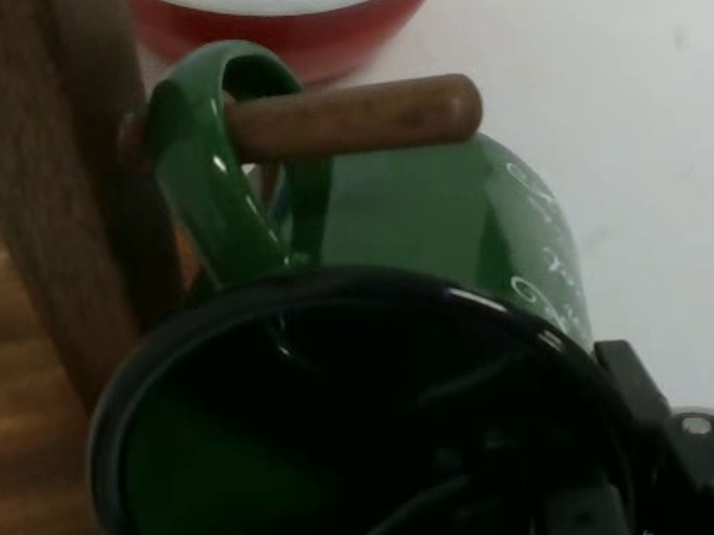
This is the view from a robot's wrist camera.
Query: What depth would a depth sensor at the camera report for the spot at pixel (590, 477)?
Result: 133 mm.
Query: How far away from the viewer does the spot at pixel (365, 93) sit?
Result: 178 mm.
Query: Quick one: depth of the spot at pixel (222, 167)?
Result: 170 mm.
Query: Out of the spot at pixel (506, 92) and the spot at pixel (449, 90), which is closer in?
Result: The spot at pixel (449, 90).
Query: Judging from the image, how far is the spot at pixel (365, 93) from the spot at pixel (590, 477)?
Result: 78 mm.
